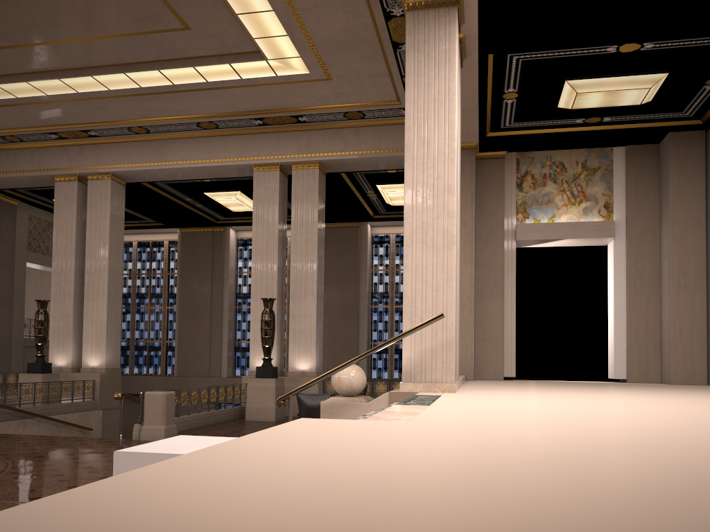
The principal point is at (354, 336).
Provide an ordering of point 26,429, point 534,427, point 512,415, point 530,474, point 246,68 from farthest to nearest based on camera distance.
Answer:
point 26,429
point 246,68
point 512,415
point 534,427
point 530,474

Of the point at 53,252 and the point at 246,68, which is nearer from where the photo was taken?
the point at 246,68

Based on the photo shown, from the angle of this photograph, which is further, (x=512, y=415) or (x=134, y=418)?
(x=134, y=418)

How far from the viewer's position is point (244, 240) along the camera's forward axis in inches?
925

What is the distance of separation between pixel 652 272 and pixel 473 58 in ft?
22.0

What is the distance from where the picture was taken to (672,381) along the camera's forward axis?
12814mm

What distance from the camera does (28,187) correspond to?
58.9ft

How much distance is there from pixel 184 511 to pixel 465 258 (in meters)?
12.7

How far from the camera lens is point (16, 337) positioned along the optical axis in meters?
19.5

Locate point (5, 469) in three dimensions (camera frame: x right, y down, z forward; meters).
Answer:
(-4.26, 1.63, 7.45)

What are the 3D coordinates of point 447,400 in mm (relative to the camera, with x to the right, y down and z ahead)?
(990, 685, 6535)

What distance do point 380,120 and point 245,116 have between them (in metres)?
3.25

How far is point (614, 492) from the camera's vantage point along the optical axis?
1.92 metres

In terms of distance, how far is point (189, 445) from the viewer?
12.8 ft

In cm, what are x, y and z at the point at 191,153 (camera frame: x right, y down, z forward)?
(-424, -474, 1585)

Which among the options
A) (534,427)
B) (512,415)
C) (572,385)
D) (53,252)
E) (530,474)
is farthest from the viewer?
(53,252)

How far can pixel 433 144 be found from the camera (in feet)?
27.1

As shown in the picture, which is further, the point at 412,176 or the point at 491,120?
the point at 491,120

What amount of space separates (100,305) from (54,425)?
141 inches

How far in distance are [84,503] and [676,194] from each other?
14003 millimetres

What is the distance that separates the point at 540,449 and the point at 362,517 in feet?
5.10

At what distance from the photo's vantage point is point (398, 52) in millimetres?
11585

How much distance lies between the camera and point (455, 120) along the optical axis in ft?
26.9
